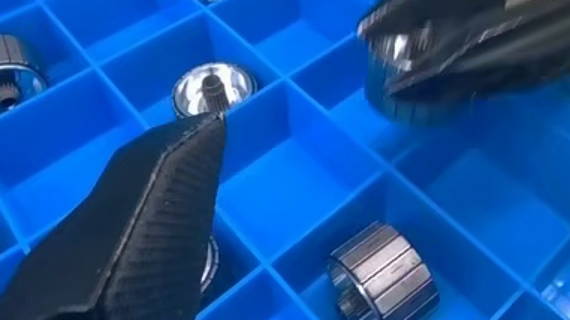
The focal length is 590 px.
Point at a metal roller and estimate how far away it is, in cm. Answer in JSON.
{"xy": [385, 286], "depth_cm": 17.1}
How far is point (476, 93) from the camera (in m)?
0.175
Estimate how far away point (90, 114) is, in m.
0.235
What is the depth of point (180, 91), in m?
0.233
